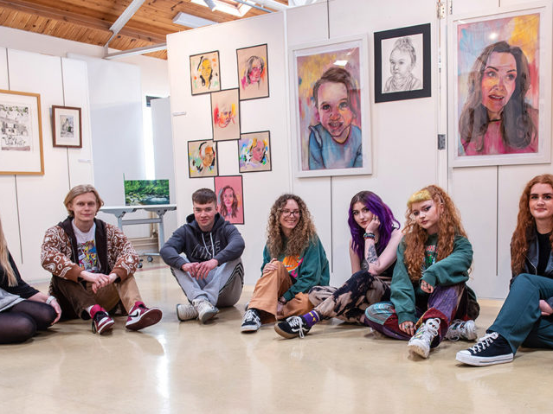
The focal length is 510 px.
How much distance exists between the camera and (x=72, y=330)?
12.3ft

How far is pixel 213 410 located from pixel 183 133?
3.75 metres

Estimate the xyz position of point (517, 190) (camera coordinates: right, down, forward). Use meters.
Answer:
(1.83, -0.12, 3.69)

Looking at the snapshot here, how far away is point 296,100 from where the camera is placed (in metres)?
4.68

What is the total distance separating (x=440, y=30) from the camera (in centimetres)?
394

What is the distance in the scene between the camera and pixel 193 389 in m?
2.41

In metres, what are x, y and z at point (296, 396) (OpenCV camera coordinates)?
(0.09, 0.84, 2.25)

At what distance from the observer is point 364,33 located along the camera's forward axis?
4.29m

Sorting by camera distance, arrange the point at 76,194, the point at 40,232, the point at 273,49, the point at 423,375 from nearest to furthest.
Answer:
the point at 423,375
the point at 76,194
the point at 273,49
the point at 40,232

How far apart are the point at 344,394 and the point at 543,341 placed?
1.26 meters

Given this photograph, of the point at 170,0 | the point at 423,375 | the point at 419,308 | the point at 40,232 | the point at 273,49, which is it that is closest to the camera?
the point at 423,375

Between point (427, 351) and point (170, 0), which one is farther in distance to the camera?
point (170, 0)

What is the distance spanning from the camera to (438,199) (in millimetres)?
3117

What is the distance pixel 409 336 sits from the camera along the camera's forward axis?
9.94 feet

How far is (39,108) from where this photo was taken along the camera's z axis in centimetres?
617

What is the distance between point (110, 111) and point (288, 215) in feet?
20.7

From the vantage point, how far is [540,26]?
352 centimetres

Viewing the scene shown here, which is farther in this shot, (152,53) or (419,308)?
(152,53)

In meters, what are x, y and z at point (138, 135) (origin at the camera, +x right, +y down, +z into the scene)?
(-2.50, -1.31, 9.48)

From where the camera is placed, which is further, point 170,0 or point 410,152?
point 170,0

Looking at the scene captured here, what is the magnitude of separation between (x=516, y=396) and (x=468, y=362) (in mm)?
384

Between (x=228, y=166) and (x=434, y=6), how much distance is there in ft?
7.95

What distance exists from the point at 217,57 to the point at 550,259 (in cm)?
369
